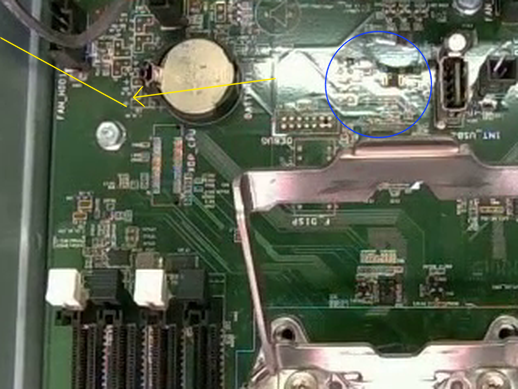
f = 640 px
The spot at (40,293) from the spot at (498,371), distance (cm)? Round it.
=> 12
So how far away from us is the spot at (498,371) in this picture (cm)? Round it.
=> 15
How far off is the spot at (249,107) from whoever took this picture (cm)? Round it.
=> 17
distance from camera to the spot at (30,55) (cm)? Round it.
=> 18
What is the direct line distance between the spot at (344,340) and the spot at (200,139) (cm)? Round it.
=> 6
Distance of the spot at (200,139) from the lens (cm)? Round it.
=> 17
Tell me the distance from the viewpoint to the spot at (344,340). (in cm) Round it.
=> 16
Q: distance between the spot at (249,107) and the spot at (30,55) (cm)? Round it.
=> 6
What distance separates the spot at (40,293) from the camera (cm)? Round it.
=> 17
